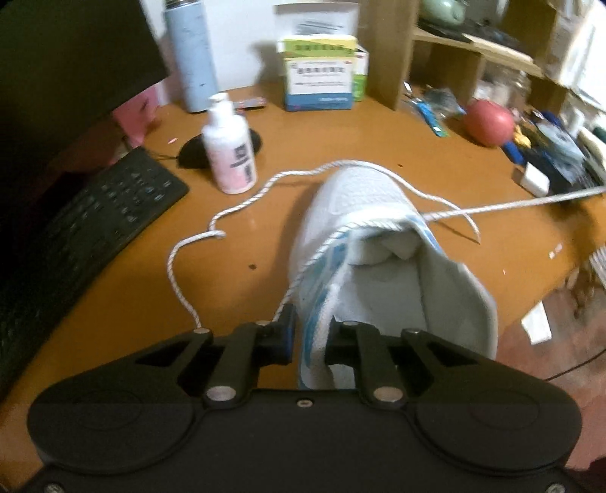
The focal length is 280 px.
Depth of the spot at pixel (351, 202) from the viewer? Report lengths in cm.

18.3 cm

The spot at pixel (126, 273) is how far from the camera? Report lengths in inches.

9.6 in

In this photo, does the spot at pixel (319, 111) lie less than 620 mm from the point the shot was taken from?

yes

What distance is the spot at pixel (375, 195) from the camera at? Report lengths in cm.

18.5 cm

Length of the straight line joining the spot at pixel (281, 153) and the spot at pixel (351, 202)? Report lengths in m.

0.193 m

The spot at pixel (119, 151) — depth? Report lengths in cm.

33.9 cm

